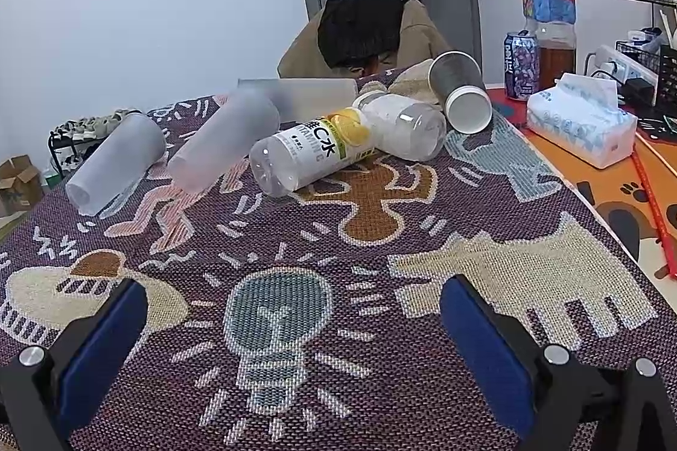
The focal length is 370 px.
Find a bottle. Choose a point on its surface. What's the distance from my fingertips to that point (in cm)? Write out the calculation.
Where the fingertips would meet: pixel (294, 273), depth ≈ 12.9 cm
Bottle: pixel (290, 160), depth ≈ 36.7 cm
Forward = object depth - fingertip depth = 36.7 - 12.9 = 23.8 cm
Right of the fingertips ≈ -0.2 cm
Down from the fingertips ≈ -4.8 cm
Distance = sqrt(forward^2 + right^2 + down^2) = sqrt(23.8^2 + (-0.2)^2 + (-4.8)^2) = 24.3 cm
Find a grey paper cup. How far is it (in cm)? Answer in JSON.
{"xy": [454, 75], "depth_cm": 46.7}
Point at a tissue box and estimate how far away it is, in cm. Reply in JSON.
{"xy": [578, 114], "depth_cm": 34.0}
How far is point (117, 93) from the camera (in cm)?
199.8
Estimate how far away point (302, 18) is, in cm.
175.9
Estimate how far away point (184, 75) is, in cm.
193.2
